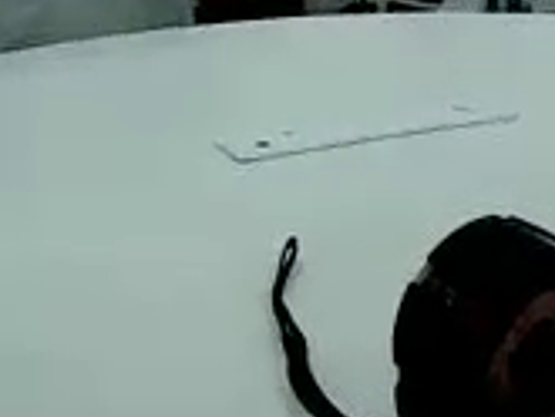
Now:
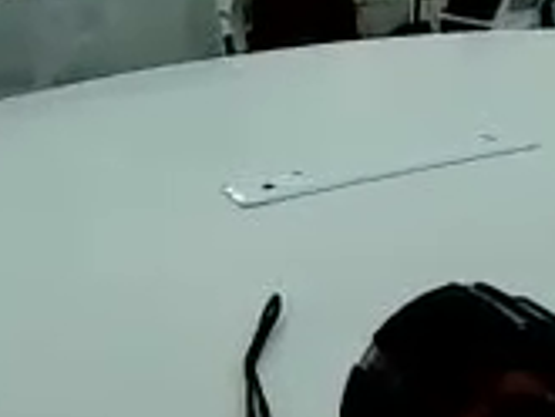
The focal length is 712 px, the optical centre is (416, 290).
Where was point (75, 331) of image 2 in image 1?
[92, 271]
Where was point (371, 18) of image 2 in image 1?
out of view
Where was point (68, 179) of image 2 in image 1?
[58, 135]
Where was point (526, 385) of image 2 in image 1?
out of view
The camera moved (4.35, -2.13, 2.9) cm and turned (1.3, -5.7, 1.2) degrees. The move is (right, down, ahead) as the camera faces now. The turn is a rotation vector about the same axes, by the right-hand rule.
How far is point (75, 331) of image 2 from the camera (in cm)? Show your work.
Same point in image 1: (92, 271)
Lens distortion: too large to triangulate
Depth ≈ 36.5 cm
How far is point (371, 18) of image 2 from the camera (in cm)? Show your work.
Same point in image 1: out of view, so can't triangulate
Depth ≈ 349.7 cm
